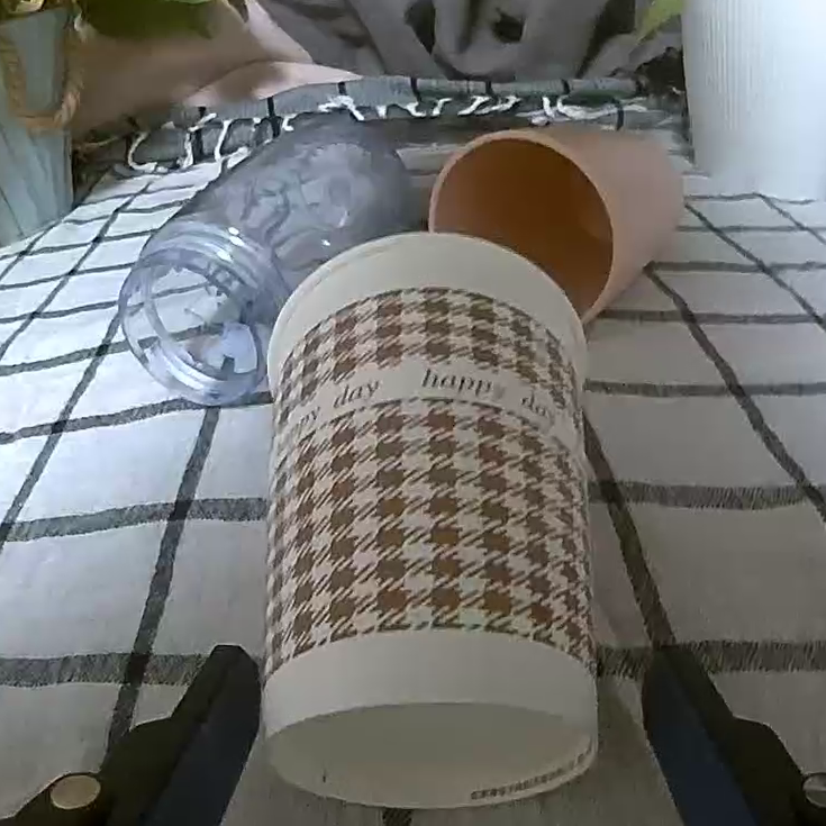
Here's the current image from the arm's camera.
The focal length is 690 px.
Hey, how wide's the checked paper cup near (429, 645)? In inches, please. 2.0 in.
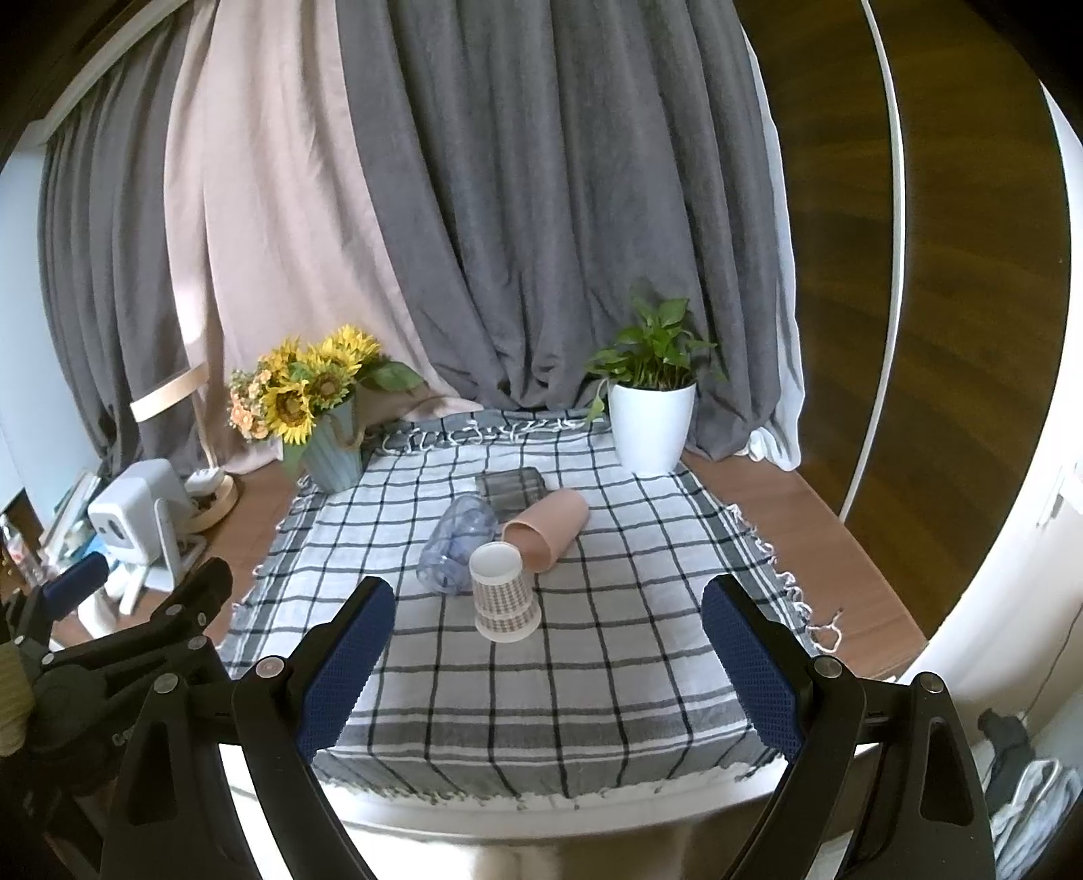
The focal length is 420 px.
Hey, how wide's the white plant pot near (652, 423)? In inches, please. 4.7 in.
